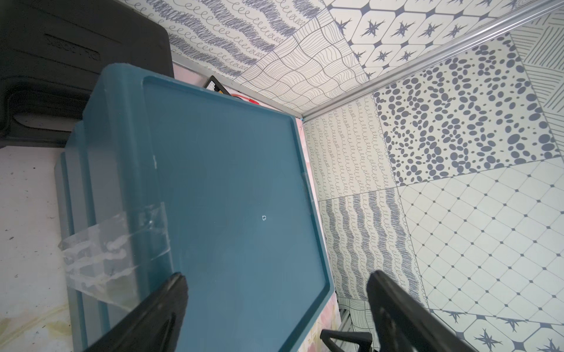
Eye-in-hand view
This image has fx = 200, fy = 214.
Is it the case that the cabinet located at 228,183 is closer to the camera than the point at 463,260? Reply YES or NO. YES
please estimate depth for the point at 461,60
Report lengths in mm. 570 mm.
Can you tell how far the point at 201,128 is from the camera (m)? The point at 201,128 sits about 0.137 m away.
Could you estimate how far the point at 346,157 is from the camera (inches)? Roughly 30.1 in.
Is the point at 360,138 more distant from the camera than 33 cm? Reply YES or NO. YES
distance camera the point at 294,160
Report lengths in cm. Looks like 22.8 cm.
